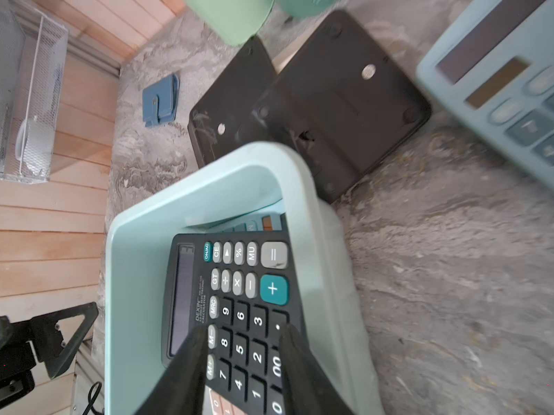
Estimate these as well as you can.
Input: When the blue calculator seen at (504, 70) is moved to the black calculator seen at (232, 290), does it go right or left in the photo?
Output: left
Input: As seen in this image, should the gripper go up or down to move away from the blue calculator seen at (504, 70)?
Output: down
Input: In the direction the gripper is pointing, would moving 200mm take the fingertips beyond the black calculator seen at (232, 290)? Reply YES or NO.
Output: YES
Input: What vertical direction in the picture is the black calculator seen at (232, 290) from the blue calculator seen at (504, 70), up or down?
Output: down
